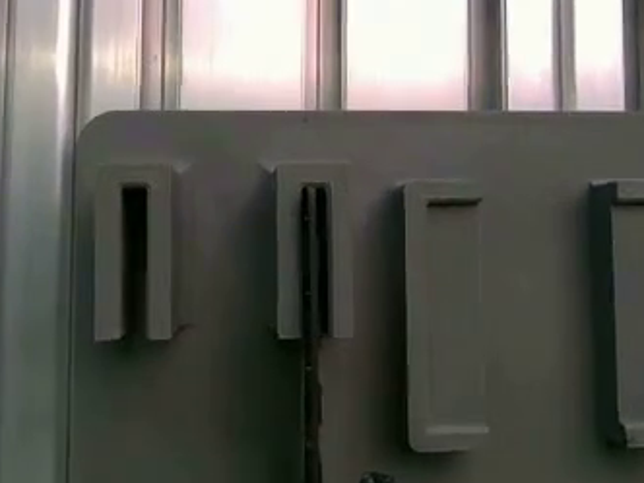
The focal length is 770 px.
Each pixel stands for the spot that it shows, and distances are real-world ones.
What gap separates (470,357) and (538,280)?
2.7cm

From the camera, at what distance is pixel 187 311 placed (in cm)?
17.4

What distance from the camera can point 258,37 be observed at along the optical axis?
18.1 cm

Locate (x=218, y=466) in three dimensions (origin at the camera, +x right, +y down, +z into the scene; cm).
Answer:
(-2.4, 5.1, 17.6)

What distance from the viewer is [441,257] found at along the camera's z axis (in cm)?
17.2

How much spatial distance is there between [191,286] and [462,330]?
2.40 inches

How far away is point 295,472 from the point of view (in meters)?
0.177

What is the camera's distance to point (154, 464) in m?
0.175

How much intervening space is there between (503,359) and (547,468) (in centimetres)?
2.7

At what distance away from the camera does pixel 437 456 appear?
0.182 meters

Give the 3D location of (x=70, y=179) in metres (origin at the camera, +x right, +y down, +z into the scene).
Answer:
(-0.059, -0.015, 0.176)

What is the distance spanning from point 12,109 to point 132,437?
0.265 ft

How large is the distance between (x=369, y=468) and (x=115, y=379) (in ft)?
0.200

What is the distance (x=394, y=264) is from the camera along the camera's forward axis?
0.586ft

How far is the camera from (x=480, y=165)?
0.597 ft

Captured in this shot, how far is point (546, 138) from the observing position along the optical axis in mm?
184

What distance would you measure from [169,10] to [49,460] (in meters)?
0.110

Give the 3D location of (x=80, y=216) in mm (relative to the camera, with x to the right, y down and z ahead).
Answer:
(-56, -6, 174)
